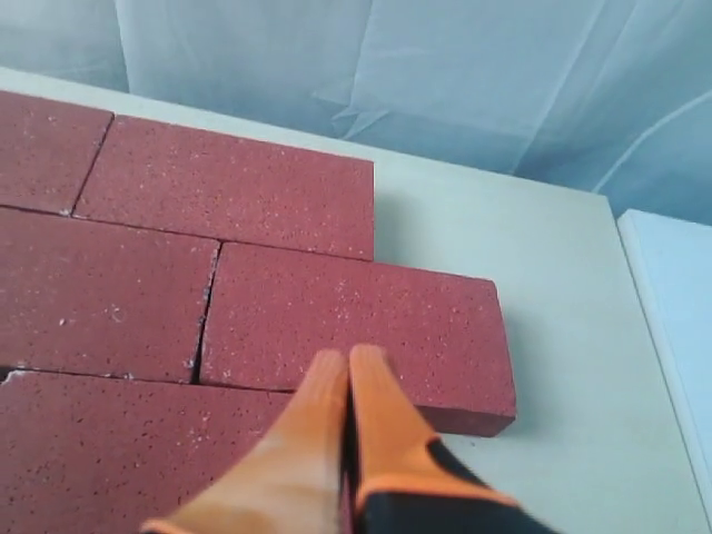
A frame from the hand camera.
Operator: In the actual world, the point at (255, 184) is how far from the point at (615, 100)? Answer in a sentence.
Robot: The estimated distance from the point at (615, 100) to the point at (255, 184) is 15.1 inches.
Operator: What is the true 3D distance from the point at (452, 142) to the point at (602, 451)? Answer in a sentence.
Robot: From the point at (452, 142) to the point at (602, 451) it is 13.8 inches.
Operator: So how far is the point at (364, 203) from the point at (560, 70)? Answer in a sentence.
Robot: The direct distance between the point at (364, 203) and the point at (560, 70) works out to 9.8 inches.
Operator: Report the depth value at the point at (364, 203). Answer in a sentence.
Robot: Seen from the camera, the point at (364, 203) lies at a depth of 19.3 inches.
